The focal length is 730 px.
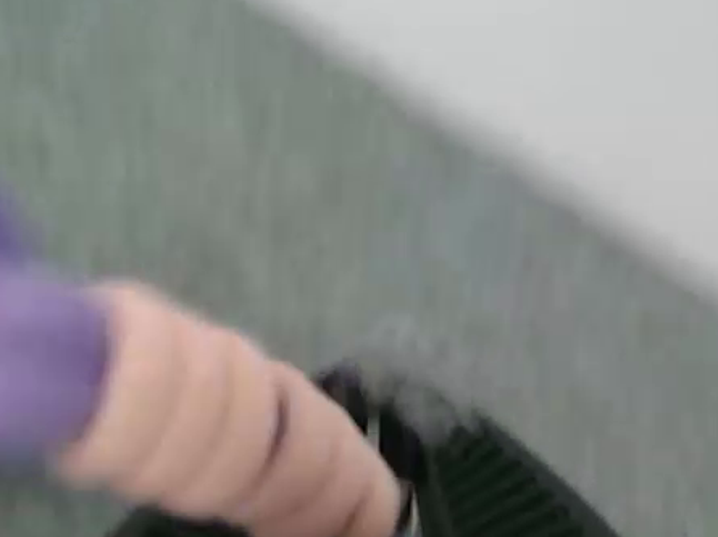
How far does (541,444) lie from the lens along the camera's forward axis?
0.334 m

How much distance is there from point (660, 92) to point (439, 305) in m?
0.182

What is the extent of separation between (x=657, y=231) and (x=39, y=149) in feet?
1.190

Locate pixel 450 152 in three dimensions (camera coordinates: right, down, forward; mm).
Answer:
(53, -67, 415)

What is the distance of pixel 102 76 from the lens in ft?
1.070

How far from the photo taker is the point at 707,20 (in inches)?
14.19

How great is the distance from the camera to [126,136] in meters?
0.316

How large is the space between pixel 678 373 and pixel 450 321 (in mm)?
158

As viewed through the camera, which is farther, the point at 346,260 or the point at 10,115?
the point at 346,260

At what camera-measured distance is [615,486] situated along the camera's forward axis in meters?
0.342

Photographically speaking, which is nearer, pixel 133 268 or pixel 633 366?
pixel 133 268

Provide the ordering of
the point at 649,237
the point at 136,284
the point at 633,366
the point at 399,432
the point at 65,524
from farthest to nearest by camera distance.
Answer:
the point at 649,237 → the point at 633,366 → the point at 136,284 → the point at 65,524 → the point at 399,432

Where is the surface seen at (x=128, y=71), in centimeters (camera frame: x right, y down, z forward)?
(-10.1, -8.7, 33.5)

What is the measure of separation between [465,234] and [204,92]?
0.148 meters

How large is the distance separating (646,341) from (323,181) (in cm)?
20.9

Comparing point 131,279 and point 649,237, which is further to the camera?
point 649,237

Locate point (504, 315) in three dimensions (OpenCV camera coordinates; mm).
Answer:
(74, 24, 367)

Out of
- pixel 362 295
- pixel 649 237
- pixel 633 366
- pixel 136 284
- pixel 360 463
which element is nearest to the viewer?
pixel 360 463

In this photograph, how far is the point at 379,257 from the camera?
348 mm

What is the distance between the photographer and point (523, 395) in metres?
0.345

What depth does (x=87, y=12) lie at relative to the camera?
0.341m

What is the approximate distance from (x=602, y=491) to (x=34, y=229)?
0.876 feet

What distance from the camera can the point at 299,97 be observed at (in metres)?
0.378
